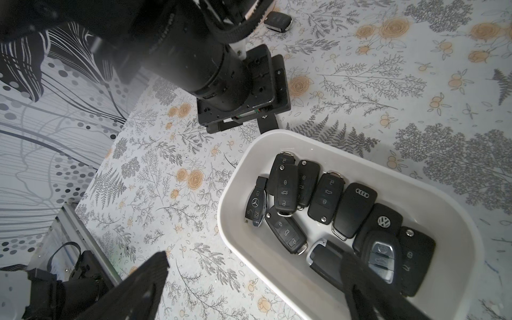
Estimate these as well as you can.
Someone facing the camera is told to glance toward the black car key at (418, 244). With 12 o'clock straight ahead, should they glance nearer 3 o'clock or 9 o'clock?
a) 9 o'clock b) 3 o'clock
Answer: a
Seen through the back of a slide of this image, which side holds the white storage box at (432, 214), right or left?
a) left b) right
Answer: a
